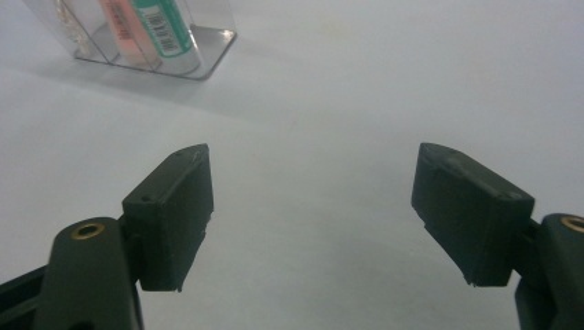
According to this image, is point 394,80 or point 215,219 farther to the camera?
point 394,80

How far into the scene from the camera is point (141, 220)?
6.8cm

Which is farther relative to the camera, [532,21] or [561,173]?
[532,21]

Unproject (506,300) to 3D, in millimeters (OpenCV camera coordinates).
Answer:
(89, 56, 123)

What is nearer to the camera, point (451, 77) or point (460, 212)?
point (460, 212)

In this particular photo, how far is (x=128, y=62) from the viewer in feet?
0.722

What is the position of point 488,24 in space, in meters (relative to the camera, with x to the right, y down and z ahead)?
(0.144, -0.104, 0.218)

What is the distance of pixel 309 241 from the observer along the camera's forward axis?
143 millimetres

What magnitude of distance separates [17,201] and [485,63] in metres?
0.299

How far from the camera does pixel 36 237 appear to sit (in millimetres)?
157

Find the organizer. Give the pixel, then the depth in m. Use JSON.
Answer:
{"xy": [208, 57], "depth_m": 0.217}

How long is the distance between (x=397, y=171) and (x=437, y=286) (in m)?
0.059

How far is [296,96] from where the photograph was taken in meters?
0.195

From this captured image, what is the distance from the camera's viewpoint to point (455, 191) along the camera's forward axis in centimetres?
8.1

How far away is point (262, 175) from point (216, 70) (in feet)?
0.319

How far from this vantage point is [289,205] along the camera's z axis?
0.506ft

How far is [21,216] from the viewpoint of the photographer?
6.47 inches

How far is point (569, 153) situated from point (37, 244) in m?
0.281
